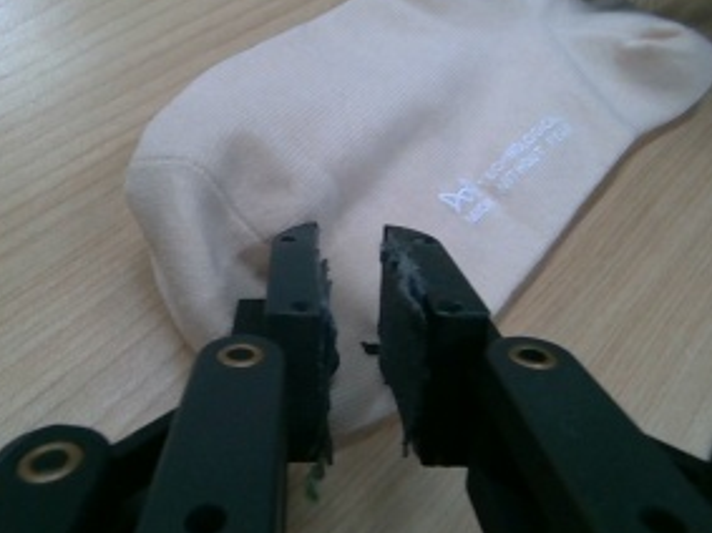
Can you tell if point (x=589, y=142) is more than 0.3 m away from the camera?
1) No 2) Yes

1)

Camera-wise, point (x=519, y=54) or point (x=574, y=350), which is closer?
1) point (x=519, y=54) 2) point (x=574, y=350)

2)

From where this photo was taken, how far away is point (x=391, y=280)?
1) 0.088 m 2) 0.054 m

1)

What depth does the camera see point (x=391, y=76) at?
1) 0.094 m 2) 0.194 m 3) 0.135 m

3)

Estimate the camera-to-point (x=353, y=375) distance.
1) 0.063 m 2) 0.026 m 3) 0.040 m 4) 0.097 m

4)

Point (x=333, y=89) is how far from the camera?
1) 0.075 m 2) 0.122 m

2)

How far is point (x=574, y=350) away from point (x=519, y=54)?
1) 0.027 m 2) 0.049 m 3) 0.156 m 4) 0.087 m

4)

